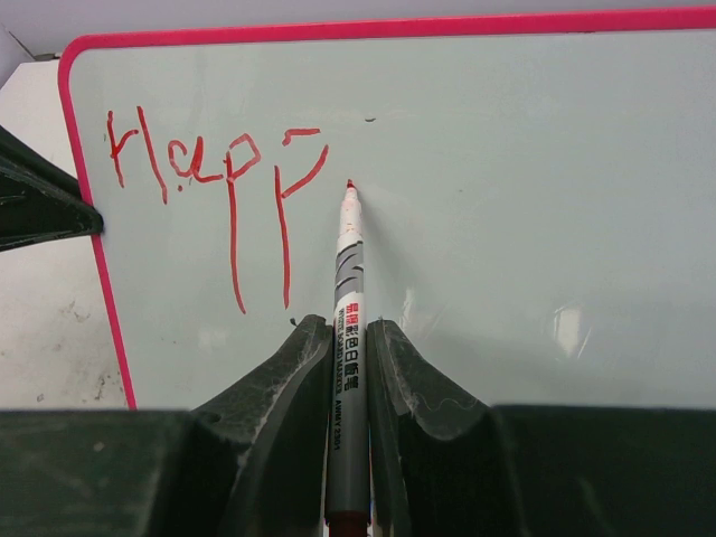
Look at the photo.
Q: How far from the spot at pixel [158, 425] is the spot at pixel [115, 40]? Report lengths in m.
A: About 0.231 m
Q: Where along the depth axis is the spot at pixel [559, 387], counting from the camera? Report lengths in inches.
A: About 7.7 in
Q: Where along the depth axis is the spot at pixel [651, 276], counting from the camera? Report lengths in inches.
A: About 6.8 in
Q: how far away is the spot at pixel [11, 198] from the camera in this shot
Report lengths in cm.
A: About 23.9 cm
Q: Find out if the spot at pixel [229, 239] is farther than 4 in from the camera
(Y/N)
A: Y
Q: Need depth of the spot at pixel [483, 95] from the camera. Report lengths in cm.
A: About 17.5 cm
